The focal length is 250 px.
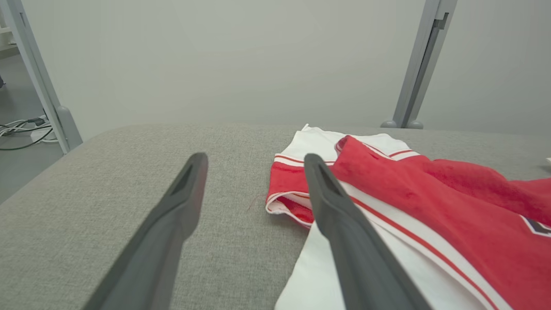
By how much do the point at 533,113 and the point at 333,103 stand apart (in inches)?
19.93

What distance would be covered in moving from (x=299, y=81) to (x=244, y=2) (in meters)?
0.22

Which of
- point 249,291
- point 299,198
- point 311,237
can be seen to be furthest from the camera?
point 299,198

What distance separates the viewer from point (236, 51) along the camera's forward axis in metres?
0.60

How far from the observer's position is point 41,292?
16.6 centimetres

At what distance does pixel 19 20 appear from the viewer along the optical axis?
1.956 ft

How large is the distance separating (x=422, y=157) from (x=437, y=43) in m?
0.44

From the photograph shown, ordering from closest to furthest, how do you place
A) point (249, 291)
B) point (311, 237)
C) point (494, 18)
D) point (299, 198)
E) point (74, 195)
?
point (249, 291)
point (311, 237)
point (299, 198)
point (74, 195)
point (494, 18)

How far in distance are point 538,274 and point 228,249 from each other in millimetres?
198

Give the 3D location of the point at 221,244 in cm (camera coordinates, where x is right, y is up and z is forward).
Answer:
(-4.3, -7.1, 20.2)

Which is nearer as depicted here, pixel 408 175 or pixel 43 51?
pixel 408 175

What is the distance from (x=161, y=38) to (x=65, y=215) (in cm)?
51.0

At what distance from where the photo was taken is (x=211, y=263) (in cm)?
18.8

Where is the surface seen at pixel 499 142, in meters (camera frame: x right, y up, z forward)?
(0.304, 0.017, 0.351)

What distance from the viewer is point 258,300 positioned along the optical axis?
0.552ft

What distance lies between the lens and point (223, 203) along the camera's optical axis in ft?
0.78

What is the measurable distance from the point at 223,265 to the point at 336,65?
0.54 m

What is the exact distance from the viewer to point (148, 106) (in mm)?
704

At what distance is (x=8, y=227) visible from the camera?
0.22m

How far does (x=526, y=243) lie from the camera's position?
16.6cm

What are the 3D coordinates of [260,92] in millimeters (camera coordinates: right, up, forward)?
(-41, 163, 656)

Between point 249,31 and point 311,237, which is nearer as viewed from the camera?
point 311,237

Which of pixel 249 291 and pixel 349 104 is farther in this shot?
pixel 349 104
